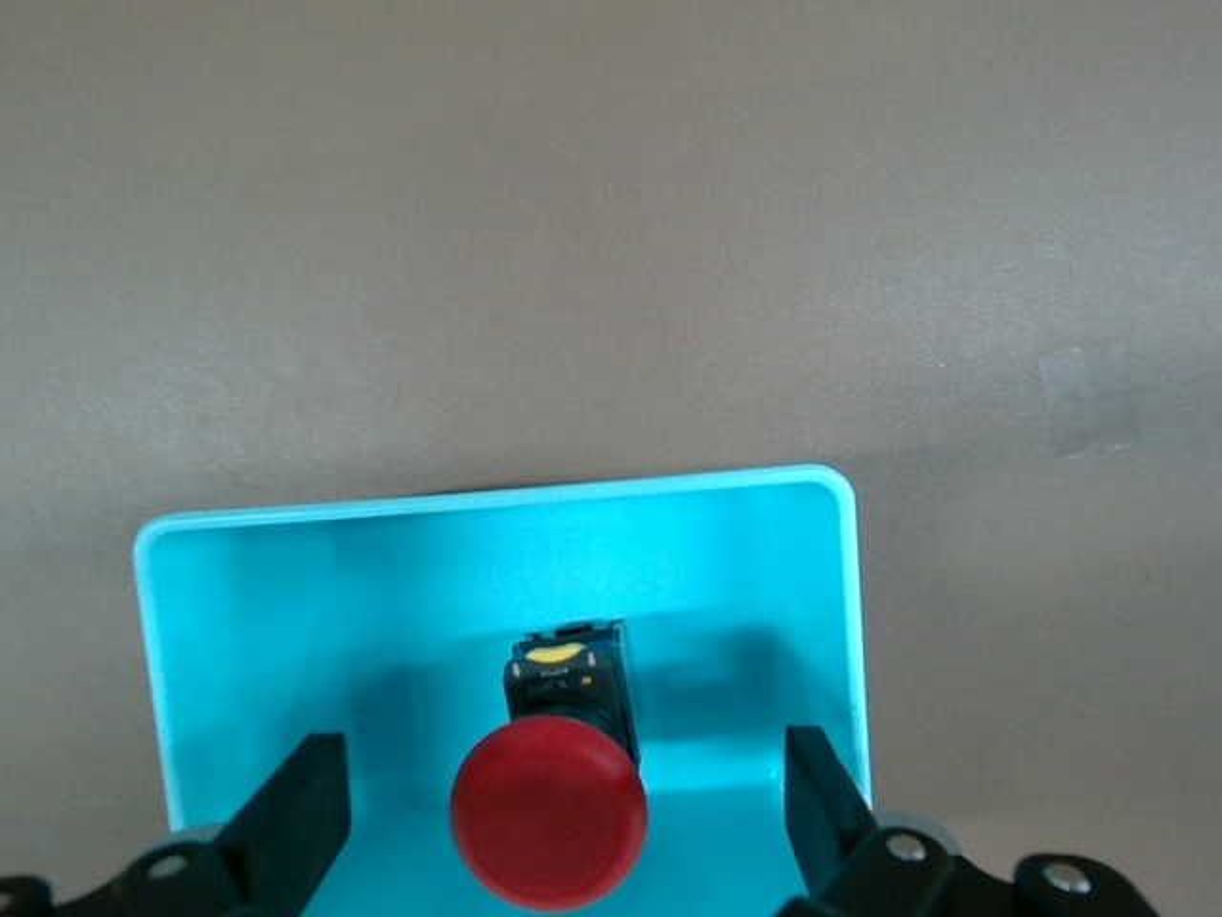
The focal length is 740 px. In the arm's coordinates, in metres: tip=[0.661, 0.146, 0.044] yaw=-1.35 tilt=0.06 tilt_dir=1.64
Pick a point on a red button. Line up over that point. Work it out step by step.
Red button: at (548, 816)
Where the gripper would land: (570, 746)
Error right in the picture ≈ -0.001 m
Error up in the picture ≈ -0.002 m
Picture right, in the arm's axes = (cos(yaw), sin(yaw)) = (cos(-1.35), sin(-1.35)) = (0.219, -0.976)
Picture up, in the arm's axes = (-sin(yaw), cos(yaw)) = (0.976, 0.219)
Move = error right * picture right + error up * picture up = -0.001 * (0.219, -0.976) + (-0.002) * (0.976, 0.219) = (-0.002, 0.001) m
Target = tip + move = (0.661, 0.146) + (-0.002, 0.001) = (0.659, 0.147) m
Length of the move = sqrt((-0.002)^2 + 0.001^2) = 0.002 m
Lined up to begin with (within 0.02 m)? 0.002 < 0.02, so yes
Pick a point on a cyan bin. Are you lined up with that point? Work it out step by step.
Cyan bin: at (478, 556)
Where the gripper would land: (570, 746)
Error right in the picture ≈ -0.033 m
Error up in the picture ≈ 0.032 m
Picture right, in the arm's axes = (cos(yaw), sin(yaw)) = (cos(-1.35), sin(-1.35)) = (0.219, -0.976)
Picture up, in the arm's axes = (-sin(yaw), cos(yaw)) = (0.976, 0.219)
Move = error right * picture right + error up * picture up = -0.033 * (0.219, -0.976) + 0.032 * (0.976, 0.219) = (0.024, 0.039) m
Target = tip + move = (0.661, 0.146) + (0.024, 0.039) = (0.685, 0.185) m
Length of the move = sqrt(0.024^2 + 0.039^2) = 0.046 m
Lined up (within 0.02 m)? 0.046 >= 0.02, so no
